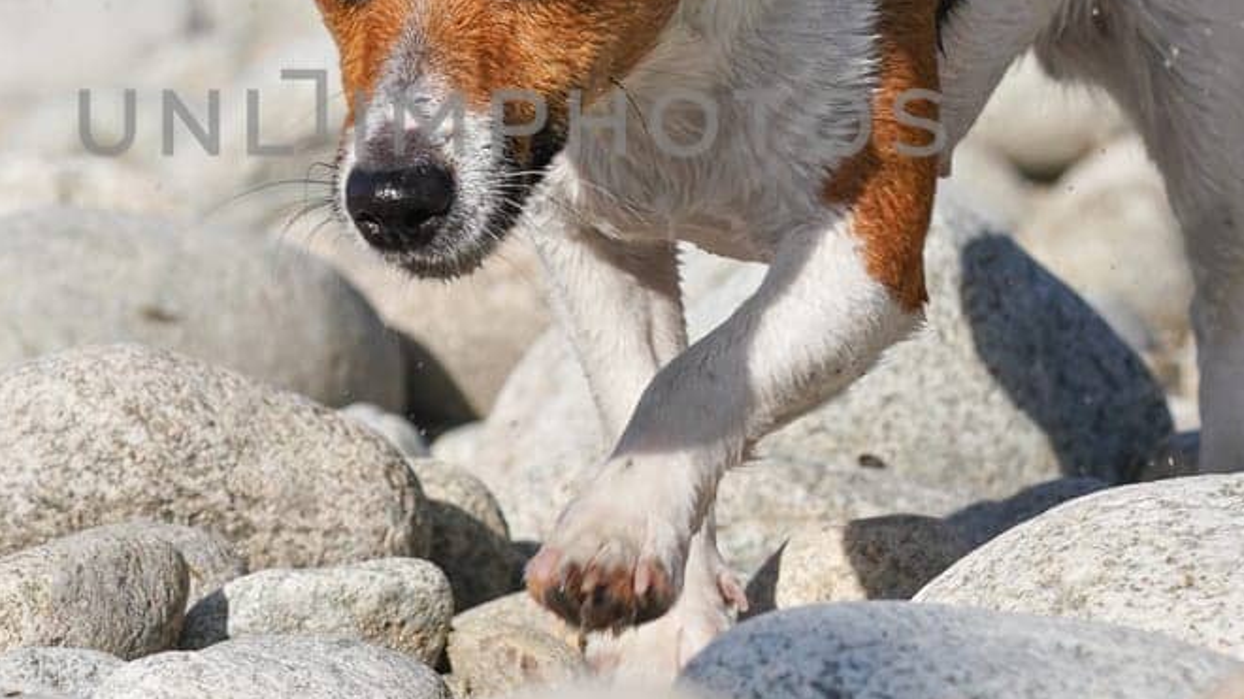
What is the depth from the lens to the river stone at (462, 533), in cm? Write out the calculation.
Edge pixels: (422, 457), (496, 599)
Physical size across the view ≈ 28.9 cm
Size in the image = √((496 − 422)² + (599 − 457)²) = 160 px
Focal length ≈ 2980 px
Depth = focal length × physical size / size in the image = 2980 × 28.9 / 160 = 538.3 cm
